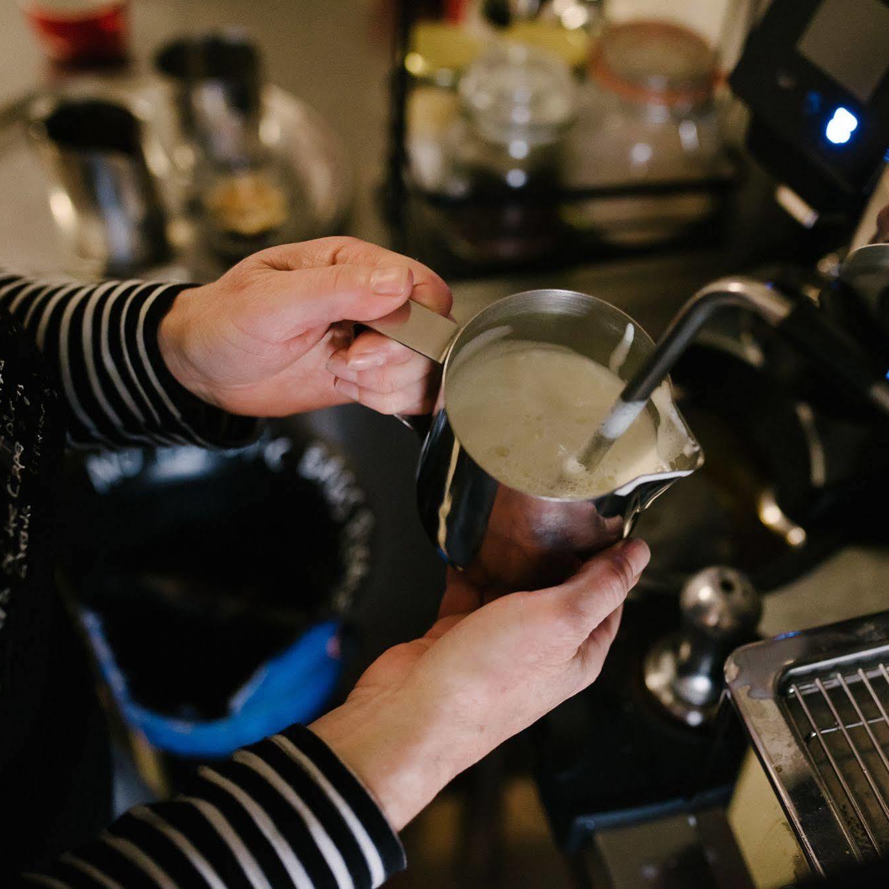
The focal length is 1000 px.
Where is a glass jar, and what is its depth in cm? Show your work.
Location: (645, 132)
Edges: (629, 244), (661, 23)
Apparent size = sqrt((661 - 629)^2 + (244 - 23)^2) = 223 px
Physical size: about 14.4 cm
Distance from the camera = focal length * physical size / apparent size = 1000 * 14.4 / 223 = 64.6 cm
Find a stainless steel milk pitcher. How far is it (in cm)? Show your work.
Location: (500, 508)
Edges: (524, 588), (535, 292)
Apparent size = sqrt((535 - 524)^2 + (588 - 292)^2) = 296 px
Physical size: about 10.9 cm
Distance from the camera = focal length * physical size / apparent size = 1000 * 10.9 / 296 = 36.8 cm
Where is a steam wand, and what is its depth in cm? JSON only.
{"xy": [800, 337], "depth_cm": 35.4}
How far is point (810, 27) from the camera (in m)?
0.42
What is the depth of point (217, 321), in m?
0.41
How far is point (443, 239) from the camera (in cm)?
62.4
